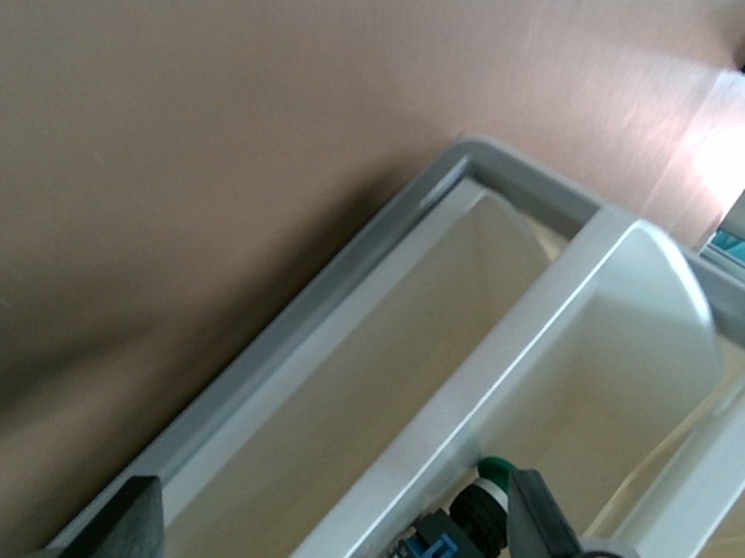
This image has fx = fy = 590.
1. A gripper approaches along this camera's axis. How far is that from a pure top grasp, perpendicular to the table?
63 deg
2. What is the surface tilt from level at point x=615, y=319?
71 deg
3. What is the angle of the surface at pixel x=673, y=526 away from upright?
1 deg
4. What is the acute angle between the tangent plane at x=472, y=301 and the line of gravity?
67 deg
